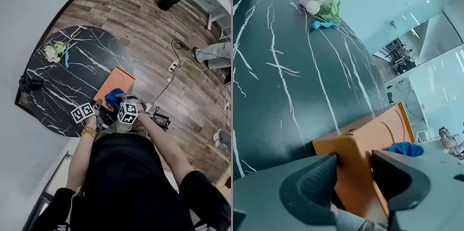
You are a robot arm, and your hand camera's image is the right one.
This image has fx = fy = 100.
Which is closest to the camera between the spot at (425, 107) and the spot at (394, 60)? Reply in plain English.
Pretty sure it's the spot at (425, 107).
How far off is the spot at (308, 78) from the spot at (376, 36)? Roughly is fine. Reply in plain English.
Estimated: 215 centimetres.
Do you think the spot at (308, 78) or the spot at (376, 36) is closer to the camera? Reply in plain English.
That would be the spot at (308, 78).
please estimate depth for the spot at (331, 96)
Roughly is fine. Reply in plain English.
Maybe 19 centimetres.
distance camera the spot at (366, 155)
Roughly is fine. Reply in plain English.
It's about 10 centimetres away.
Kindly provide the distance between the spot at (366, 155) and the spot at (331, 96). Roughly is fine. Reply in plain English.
Just about 13 centimetres.
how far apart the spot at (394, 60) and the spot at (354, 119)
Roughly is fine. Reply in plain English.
500 centimetres or so.
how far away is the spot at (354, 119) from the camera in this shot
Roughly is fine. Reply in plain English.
About 22 centimetres.
